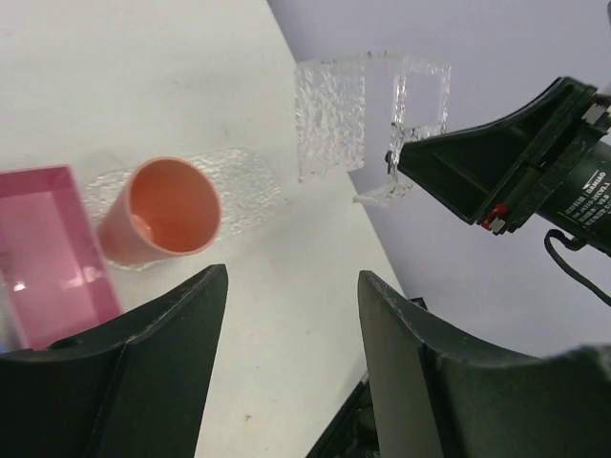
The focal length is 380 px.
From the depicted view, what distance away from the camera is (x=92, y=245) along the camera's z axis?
0.329 meters

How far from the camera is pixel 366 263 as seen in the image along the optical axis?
699 millimetres

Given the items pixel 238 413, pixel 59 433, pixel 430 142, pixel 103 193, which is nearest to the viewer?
pixel 59 433

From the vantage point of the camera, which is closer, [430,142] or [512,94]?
[430,142]

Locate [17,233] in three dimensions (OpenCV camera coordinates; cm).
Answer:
(-26.2, 0.0, 34.0)

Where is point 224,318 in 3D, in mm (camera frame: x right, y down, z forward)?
(-99, 107, 473)

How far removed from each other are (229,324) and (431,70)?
1.185ft

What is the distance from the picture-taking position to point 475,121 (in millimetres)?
596

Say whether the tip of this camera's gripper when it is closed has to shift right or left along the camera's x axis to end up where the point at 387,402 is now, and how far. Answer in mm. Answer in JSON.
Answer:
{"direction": "right", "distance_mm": 26}

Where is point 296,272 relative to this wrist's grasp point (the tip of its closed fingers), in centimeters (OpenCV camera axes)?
(-0.6, 4.3, 42.4)

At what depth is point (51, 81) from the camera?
394 millimetres

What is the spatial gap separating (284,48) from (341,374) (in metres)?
0.574

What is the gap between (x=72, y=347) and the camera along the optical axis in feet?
0.225

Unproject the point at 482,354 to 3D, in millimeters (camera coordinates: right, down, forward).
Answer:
(32, 22, 67)

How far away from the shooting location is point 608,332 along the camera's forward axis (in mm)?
610

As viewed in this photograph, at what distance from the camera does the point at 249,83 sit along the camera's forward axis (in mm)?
597

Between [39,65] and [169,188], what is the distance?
19.9 centimetres

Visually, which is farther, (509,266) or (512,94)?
(509,266)

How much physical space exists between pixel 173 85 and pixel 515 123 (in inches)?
16.85

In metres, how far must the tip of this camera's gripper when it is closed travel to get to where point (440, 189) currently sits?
0.158

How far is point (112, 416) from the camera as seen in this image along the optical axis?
6.4 centimetres

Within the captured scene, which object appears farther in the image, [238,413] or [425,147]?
[238,413]

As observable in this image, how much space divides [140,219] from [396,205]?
0.485 m

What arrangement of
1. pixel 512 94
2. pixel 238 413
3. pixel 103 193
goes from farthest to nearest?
pixel 512 94
pixel 238 413
pixel 103 193

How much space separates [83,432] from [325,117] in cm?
26.7

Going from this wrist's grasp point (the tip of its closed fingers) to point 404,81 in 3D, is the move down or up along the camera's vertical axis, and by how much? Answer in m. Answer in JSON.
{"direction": "up", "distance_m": 0.118}

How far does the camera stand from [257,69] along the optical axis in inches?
24.28
